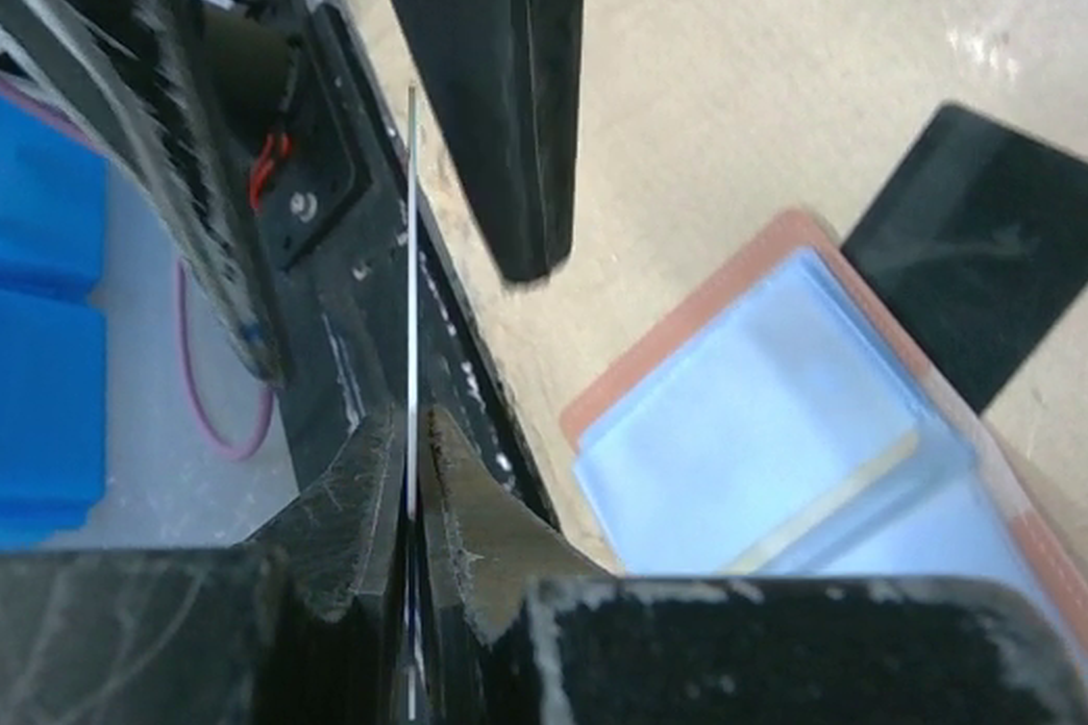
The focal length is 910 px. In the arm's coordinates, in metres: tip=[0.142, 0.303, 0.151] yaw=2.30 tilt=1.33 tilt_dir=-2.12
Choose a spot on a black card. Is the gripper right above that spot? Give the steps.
Black card: at (995, 226)
Spot straight below the gripper: (795, 497)
Gap right in the image ≈ 0.055 m
Gap up in the image ≈ 0.059 m
Image right, in the arm's axes = (cos(yaw), sin(yaw)) = (cos(2.30), sin(2.30)) = (-0.666, 0.746)
Image up, in the arm's axes = (-sin(yaw), cos(yaw)) = (-0.746, -0.666)
Move = gap right * image right + gap up * image up = 0.055 * (-0.666, 0.746) + 0.059 * (-0.746, -0.666) = (-0.081, 0.002) m
New position = tip + move = (0.142, 0.303) + (-0.081, 0.002) = (0.061, 0.305) m
Distance to move = sqrt((-0.081)^2 + 0.002^2) = 0.081 m
Lined up (within 0.02 m)? 0.081 >= 0.02, so no
